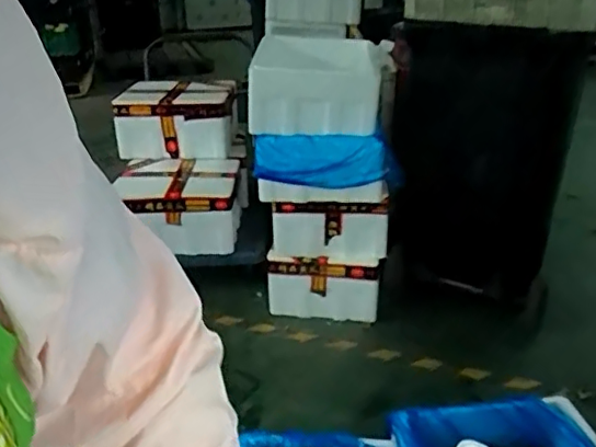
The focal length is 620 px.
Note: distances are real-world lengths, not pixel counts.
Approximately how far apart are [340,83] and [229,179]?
53.7cm

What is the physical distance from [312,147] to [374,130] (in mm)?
169

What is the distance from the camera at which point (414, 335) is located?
198.8 centimetres

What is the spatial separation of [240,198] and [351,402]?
2.618 ft

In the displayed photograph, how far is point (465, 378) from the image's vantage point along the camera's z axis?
1.868 metres

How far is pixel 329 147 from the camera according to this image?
166.2 centimetres

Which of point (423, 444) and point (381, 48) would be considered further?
point (381, 48)

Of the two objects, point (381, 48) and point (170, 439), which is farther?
point (381, 48)

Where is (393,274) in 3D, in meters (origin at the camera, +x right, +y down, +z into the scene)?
(0.319, 0.170, 2.073)

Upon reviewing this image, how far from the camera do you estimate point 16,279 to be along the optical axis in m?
0.234

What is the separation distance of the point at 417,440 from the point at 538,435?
0.930 ft

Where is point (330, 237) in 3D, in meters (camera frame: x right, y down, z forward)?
(0.098, 0.041, 1.880)

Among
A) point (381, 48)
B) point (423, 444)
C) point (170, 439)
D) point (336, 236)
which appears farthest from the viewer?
point (381, 48)

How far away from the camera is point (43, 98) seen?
231mm

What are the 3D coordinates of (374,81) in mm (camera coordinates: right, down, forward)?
(200, -372, 1632)

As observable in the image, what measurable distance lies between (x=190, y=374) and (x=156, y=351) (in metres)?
0.025

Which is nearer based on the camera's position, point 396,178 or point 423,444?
point 423,444

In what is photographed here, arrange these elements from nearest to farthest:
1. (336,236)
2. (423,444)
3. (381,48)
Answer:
(423,444) < (336,236) < (381,48)

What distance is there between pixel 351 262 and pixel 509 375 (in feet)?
1.927

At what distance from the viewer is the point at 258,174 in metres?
1.701

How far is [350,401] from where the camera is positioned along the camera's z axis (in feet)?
6.020

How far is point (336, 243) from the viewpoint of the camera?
1892mm

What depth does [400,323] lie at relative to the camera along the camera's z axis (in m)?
1.995
